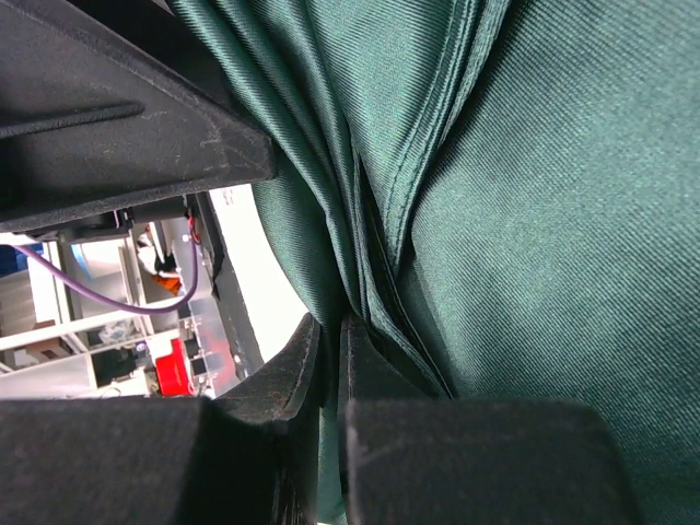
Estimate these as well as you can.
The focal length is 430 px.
The camera sees the spot at pixel x=13, y=170 at a depth of 11 cm.
Depth comparison of the spot at pixel x=417, y=464 and the spot at pixel x=428, y=253: the farther is the spot at pixel x=428, y=253.
The actual distance between the spot at pixel x=337, y=333 and the spot at pixel x=376, y=304 is close to 2 cm.
Along the camera's viewing axis, the spot at pixel x=19, y=299 is 208 cm out.
Looking through the camera, the spot at pixel x=506, y=340 is about 9 cm away.
The camera is separated from the spot at pixel x=337, y=333 by 13 cm.
From where the picture was taken, the spot at pixel x=376, y=304 is about 12 cm away.
